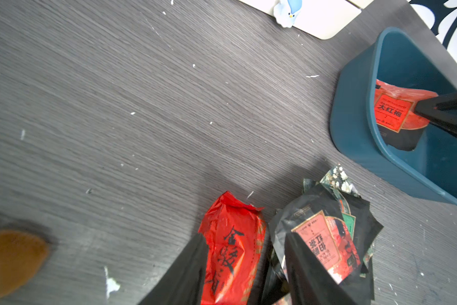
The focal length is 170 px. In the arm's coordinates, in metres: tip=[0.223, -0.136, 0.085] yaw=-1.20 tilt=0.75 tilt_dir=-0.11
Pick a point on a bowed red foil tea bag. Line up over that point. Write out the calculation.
Bowed red foil tea bag: at (232, 238)
Where the gripper would land: (220, 226)
Offset right in the image ≈ 0.010 m
Offset up in the image ≈ -0.008 m
Image right, in the arm's axes = (cos(yaw), sin(yaw)) = (cos(-1.20), sin(-1.20)) = (0.362, -0.932)
Image up, in the arm's axes = (-sin(yaw), cos(yaw)) = (0.932, 0.362)
Move = offset right × image right + offset up × image up = 0.010 × (0.362, -0.932) + (-0.008) × (0.932, 0.362) = (-0.004, -0.012) m
New position = tip + move = (0.223, -0.136) + (-0.004, -0.012) = (0.219, -0.148) m
Distance to move = √((-0.004)² + (-0.012)²) = 0.013 m
Lined up already (within 0.02 m)? 0.013 < 0.02, so yes
